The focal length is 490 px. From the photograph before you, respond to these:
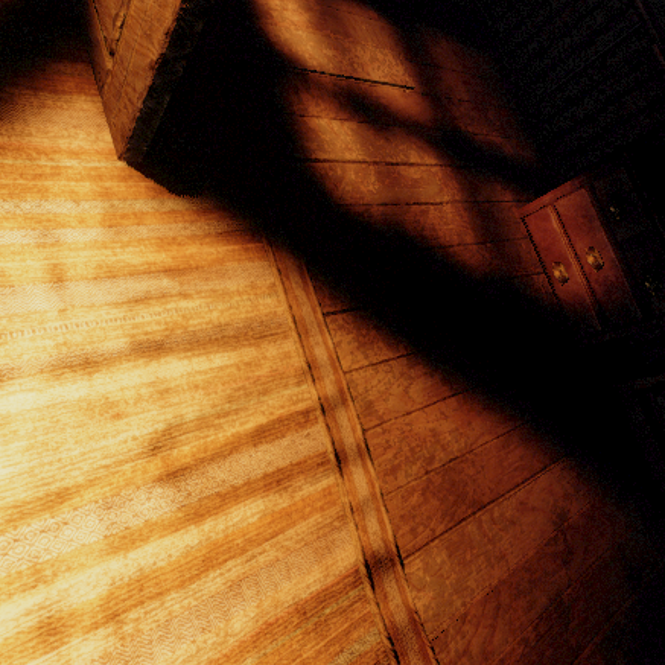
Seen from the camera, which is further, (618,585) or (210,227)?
(618,585)

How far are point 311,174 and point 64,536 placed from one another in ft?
5.61

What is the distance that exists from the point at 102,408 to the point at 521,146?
10.8 ft

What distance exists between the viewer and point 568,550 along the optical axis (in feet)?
8.08

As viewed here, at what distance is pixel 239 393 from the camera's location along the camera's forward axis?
5.36ft

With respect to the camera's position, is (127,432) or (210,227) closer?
(127,432)

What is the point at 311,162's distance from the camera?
7.34 feet

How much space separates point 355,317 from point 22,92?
4.79 ft

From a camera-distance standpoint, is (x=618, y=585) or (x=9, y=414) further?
(x=618, y=585)

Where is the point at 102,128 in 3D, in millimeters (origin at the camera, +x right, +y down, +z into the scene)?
(-808, -716, 1624)

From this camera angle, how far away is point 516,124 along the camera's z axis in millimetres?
3577

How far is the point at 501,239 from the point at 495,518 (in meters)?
1.59

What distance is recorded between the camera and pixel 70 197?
148 cm

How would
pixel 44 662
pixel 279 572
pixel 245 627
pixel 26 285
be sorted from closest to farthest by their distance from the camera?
pixel 44 662 < pixel 26 285 < pixel 245 627 < pixel 279 572

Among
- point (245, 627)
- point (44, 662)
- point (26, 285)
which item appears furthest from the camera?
point (245, 627)

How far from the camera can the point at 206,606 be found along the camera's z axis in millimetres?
1379

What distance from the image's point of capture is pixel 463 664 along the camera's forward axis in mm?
1904

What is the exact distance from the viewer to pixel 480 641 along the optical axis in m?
1.98

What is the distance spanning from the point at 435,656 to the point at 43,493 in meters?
1.47

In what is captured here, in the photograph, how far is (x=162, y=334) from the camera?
153 centimetres

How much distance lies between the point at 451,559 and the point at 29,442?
1.59 metres

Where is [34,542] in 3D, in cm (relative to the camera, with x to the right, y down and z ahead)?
(-75, 53, 118)

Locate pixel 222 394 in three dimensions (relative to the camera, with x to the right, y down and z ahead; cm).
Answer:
(-37, 20, 160)
